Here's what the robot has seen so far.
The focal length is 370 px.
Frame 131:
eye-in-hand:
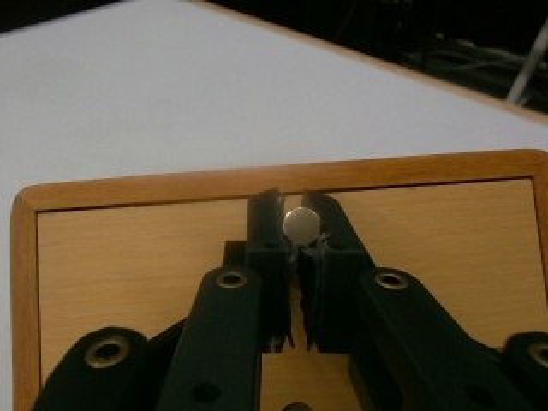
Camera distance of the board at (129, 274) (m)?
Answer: ~0.097 metres
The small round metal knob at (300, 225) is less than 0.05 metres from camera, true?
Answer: no
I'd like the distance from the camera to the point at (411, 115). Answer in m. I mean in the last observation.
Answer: ~0.352 metres
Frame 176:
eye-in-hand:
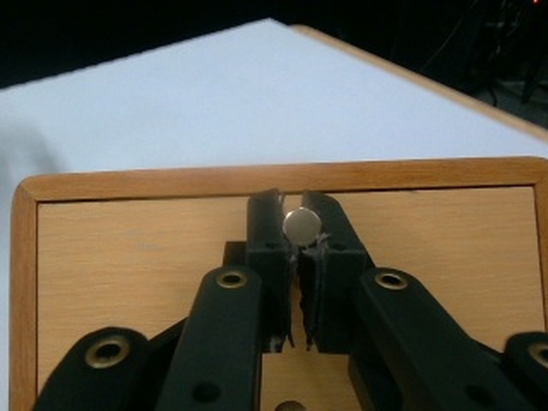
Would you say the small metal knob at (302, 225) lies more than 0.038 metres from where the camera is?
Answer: yes
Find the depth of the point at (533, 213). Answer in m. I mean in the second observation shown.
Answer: ~0.112 metres
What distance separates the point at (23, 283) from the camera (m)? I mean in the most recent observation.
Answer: ~0.094 metres
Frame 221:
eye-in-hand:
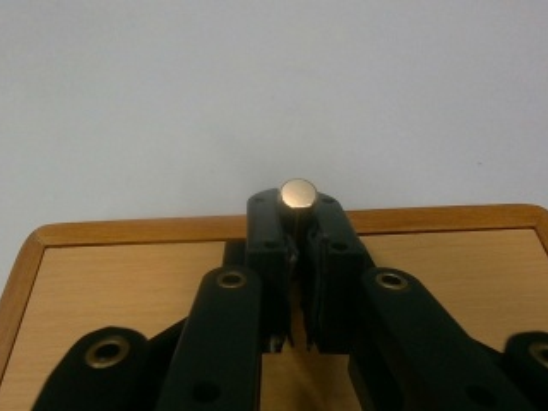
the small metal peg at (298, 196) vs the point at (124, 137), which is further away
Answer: the point at (124, 137)
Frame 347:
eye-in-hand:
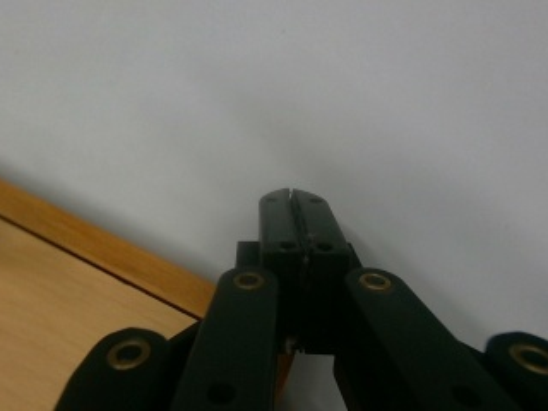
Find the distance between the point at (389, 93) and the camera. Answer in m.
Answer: ~0.147 metres
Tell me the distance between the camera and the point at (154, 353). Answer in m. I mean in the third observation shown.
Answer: ~0.059 metres
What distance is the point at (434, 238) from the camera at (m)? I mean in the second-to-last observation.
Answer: ~0.098 metres
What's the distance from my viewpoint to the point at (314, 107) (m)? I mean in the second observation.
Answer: ~0.383 metres
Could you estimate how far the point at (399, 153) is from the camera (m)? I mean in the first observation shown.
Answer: ~0.311 metres
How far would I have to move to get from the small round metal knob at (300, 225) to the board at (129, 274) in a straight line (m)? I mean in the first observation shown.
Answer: ~0.048 metres
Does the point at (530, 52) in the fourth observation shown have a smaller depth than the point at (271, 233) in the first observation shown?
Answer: no
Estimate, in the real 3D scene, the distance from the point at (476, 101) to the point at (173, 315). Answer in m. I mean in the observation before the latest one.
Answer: ~0.173 metres
